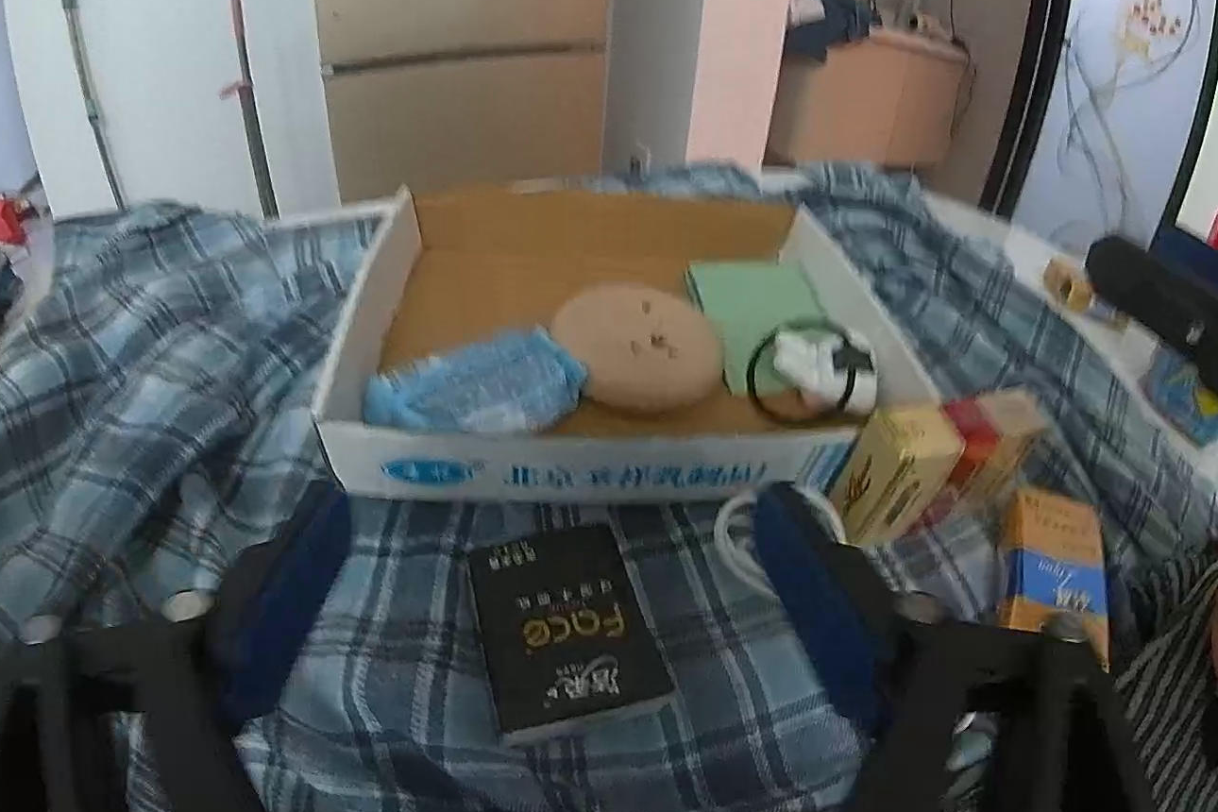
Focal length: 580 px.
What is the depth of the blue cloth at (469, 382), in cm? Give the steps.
Real size ≈ 8.8 cm
Endpoints: (368, 386), (587, 378)
Size in the image = sqrt((587 - 368)^2 + (386 - 378)^2) = 219 px
Depth = focal length * real size / size in the image = 580 * 8.8 / 219 = 23.3 cm
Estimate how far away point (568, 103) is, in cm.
103.9
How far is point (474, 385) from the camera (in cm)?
22.0
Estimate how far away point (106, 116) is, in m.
1.124
